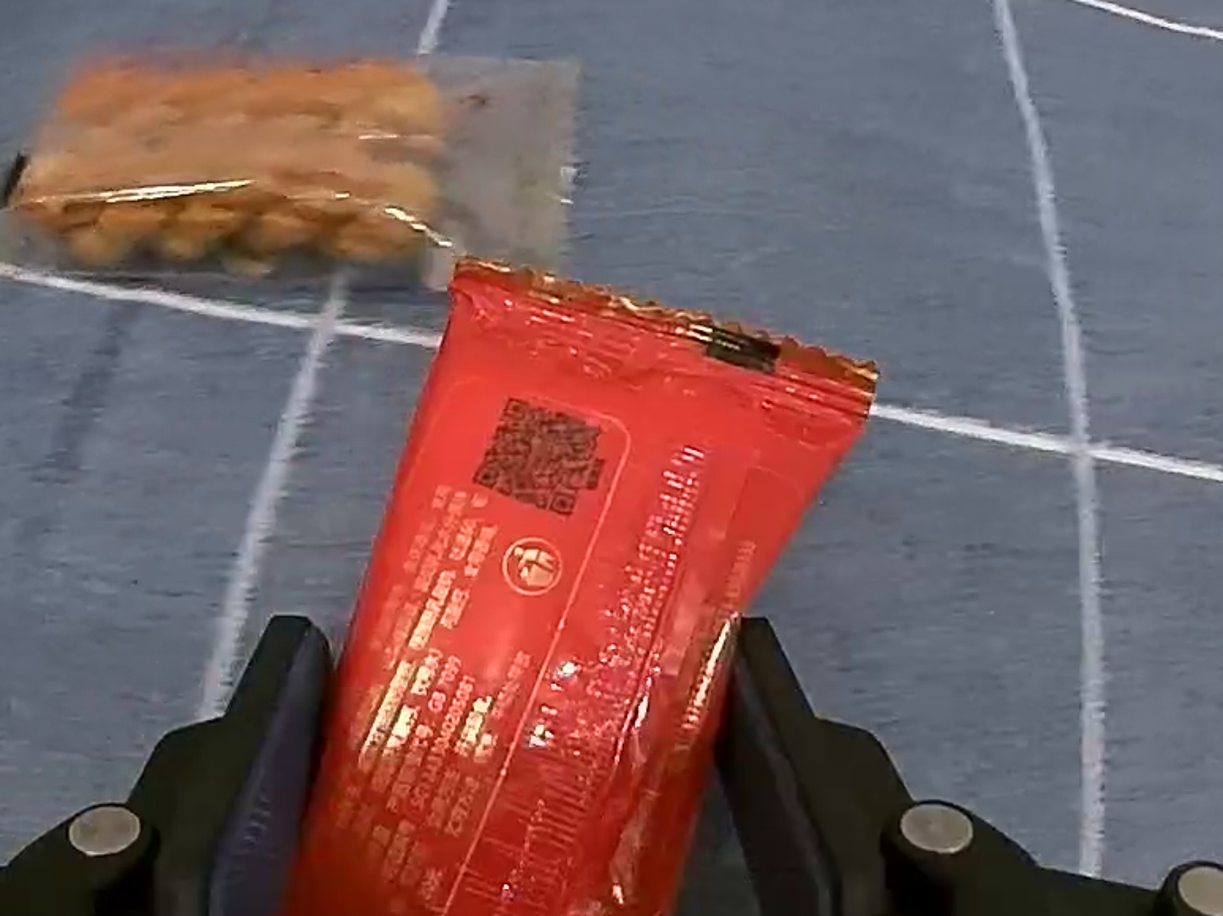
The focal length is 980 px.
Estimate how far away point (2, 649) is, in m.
0.13
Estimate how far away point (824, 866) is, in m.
0.07
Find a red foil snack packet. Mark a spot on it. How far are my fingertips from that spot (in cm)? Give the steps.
Where the fingertips would meet: at (526, 669), depth ≈ 12.9 cm
Red foil snack packet: at (605, 466), depth ≈ 12.1 cm
Forward = object depth - fingertip depth = 12.1 - 12.9 = -0.8 cm
Right of the fingertips ≈ 1.0 cm
Down from the fingertips ≈ -2.8 cm
Distance = sqrt(forward^2 + right^2 + down^2) = sqrt((-0.8)^2 + 1.0^2 + (-2.8)^2) = 3.1 cm
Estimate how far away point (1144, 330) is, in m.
0.15
